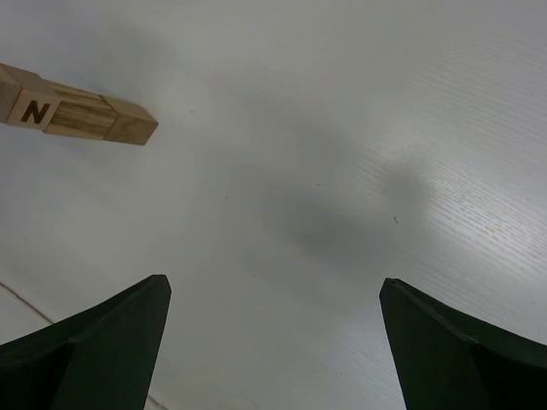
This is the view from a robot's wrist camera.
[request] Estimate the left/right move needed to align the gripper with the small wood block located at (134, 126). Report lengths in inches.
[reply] Left by 5.2 inches
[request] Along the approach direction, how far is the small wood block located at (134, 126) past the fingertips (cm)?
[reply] 23.3 centimeters
